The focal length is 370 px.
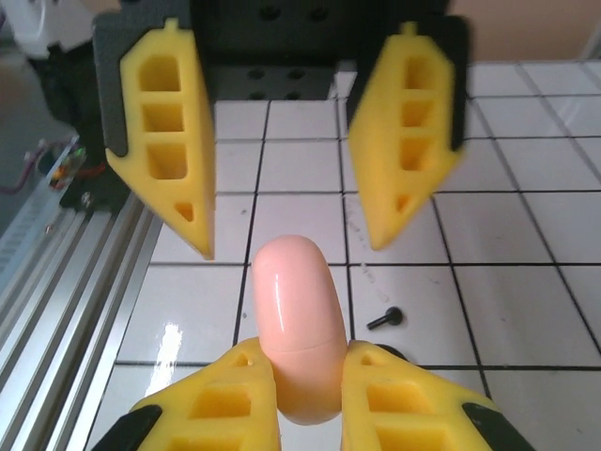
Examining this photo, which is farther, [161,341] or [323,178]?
[323,178]

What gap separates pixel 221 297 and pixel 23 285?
19.9cm

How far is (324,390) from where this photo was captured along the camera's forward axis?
0.079 meters

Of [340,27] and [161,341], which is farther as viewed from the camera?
[161,341]

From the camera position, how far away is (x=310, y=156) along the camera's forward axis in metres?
0.470

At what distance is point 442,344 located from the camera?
308mm

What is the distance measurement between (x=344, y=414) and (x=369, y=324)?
26.6 cm

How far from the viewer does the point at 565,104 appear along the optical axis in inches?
20.71

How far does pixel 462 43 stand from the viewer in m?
0.108

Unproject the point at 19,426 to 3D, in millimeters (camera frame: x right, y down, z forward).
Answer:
(-212, 148, 278)

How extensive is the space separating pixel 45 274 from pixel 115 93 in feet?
1.136

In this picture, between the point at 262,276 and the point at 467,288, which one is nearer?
the point at 262,276

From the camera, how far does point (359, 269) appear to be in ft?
1.177

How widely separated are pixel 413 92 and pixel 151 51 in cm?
7.4

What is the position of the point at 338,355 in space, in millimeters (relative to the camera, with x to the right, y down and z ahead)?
(8, 28, 81)

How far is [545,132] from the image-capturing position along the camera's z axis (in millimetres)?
485

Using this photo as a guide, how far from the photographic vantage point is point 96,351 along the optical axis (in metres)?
0.316

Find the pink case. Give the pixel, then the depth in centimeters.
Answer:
[296, 319], 8.1 centimeters

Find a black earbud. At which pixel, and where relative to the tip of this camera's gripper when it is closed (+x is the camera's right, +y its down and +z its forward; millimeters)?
(385, 319), offset (71, 43, 223)
